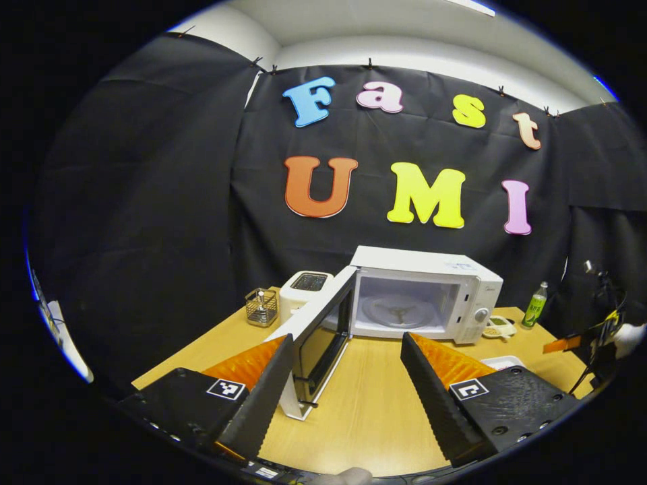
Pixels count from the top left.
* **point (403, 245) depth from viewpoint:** 0.81 meters.
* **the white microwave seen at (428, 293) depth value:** 0.63 meters.
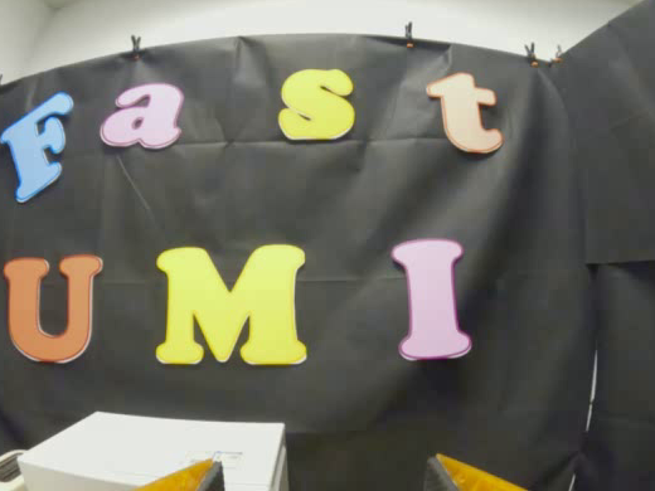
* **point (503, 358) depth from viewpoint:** 0.87 meters.
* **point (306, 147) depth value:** 0.97 meters.
